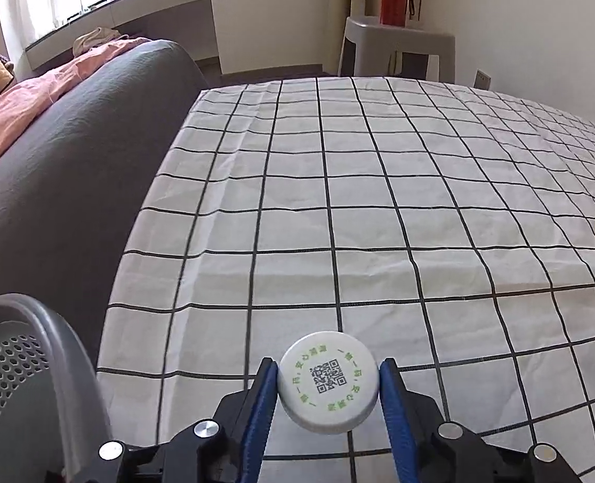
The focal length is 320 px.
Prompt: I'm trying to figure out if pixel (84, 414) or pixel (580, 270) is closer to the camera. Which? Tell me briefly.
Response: Pixel (84, 414) is in front.

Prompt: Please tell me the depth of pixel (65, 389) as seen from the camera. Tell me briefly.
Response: Close to 11.3cm.

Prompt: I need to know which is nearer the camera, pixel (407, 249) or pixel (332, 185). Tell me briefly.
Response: It's pixel (407, 249).

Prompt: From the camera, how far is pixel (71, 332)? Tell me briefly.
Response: The camera is 15.2cm from pixel (71, 332).

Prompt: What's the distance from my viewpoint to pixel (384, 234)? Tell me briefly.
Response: It's 20.2cm away.

